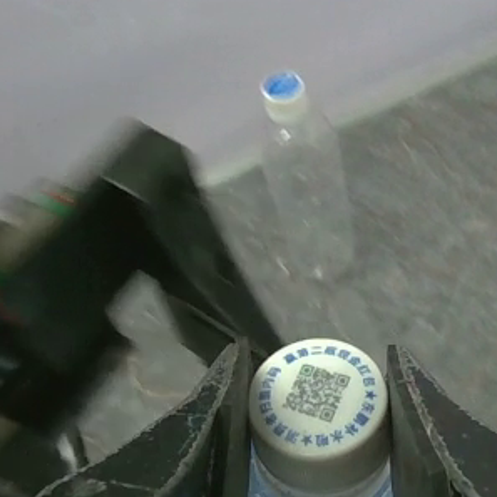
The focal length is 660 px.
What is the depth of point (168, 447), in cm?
8.7
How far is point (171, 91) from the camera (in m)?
0.680
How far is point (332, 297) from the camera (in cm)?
61.2
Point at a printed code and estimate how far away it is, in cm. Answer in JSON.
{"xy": [318, 387], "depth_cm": 12.0}
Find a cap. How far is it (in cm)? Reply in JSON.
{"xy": [285, 89], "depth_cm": 46.1}
